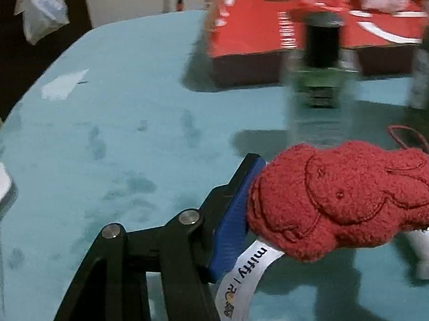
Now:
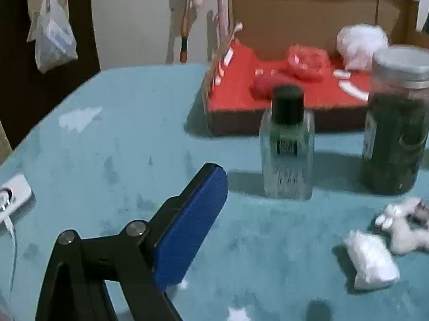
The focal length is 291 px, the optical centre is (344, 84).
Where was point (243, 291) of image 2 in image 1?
[280, 296]
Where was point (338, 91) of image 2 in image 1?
[360, 31]
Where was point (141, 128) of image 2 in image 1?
[132, 86]
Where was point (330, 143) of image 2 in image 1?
[359, 90]
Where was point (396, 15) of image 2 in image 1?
out of view
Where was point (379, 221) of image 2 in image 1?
out of view
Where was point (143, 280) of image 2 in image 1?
on the gripper
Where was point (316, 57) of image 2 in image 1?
out of view
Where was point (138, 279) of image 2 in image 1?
on the gripper
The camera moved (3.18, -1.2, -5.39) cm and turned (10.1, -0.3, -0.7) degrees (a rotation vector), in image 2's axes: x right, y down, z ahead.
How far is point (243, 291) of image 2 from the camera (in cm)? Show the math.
In image 1: (280, 296)
Lens distortion: too large to triangulate
Depth by eye: about 15.1 cm
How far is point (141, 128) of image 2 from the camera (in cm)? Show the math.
In image 1: (132, 86)
Lens distortion: too large to triangulate
Depth by eye: about 30.9 cm
